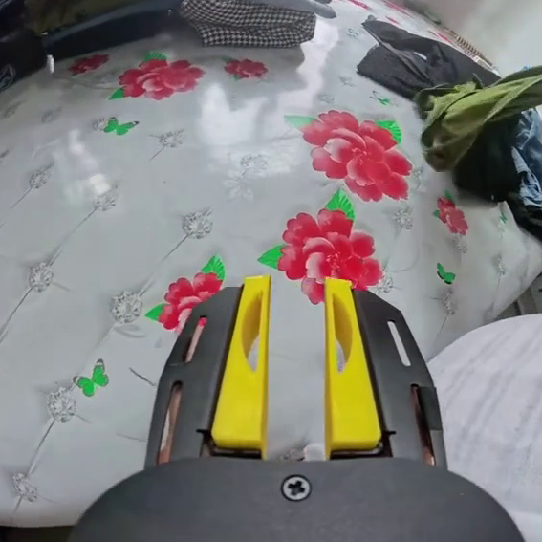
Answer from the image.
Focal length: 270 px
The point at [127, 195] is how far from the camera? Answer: 31.5 centimetres
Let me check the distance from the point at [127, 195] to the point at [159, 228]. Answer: 6.9 centimetres
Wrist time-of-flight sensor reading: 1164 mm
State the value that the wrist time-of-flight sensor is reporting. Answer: The wrist time-of-flight sensor is reporting 1164 mm.
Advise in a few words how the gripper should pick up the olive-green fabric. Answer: Pinch a loose fold and lift gently.
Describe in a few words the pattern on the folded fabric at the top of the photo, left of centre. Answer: Small black-and-white checks
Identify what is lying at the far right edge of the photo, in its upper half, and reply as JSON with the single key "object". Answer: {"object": "pile of crumpled fabric"}
